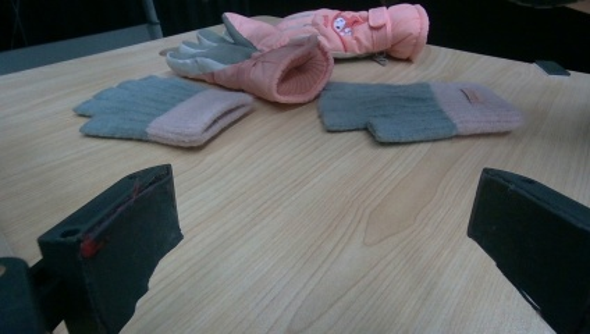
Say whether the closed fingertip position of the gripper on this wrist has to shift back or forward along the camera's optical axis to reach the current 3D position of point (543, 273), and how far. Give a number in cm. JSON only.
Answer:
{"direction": "back", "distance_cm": 4.7}

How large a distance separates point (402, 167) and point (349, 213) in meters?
0.06

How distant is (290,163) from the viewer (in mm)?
217

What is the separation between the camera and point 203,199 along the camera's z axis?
18.8cm

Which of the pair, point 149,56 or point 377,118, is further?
point 149,56

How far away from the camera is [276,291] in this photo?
0.14 metres

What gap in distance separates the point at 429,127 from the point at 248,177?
145 mm

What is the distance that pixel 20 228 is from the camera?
17.1 cm

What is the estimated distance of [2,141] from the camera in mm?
248

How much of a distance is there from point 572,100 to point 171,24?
132.1 centimetres

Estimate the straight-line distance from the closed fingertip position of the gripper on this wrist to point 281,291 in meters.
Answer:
0.06

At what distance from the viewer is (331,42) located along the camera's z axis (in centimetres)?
35.9

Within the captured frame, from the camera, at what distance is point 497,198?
0.08 meters

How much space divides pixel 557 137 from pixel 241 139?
25.2 cm

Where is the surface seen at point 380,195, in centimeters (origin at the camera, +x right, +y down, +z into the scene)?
(5.3, 1.8, 18.9)

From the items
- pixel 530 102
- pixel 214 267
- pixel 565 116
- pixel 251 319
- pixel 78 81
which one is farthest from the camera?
pixel 78 81

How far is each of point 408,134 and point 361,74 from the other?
0.14 m

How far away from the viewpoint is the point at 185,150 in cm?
23.2

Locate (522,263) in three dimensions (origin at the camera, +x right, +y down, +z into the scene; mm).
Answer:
(54, 23, 71)

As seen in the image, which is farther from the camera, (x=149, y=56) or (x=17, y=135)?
(x=149, y=56)

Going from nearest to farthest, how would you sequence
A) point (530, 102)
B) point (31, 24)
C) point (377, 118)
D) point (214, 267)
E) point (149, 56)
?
point (214, 267), point (377, 118), point (530, 102), point (149, 56), point (31, 24)

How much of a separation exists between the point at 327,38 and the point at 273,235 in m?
0.28

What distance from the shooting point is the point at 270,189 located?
0.638ft

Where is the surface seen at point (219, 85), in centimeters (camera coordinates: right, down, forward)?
(-8.3, -8.9, 32.9)

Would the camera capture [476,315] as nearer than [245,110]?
Yes

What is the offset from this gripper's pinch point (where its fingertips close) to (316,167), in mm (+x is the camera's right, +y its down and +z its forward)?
(5, -7, 99)

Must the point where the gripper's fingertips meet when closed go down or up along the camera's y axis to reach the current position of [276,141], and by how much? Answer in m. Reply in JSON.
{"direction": "up", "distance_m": 0.028}
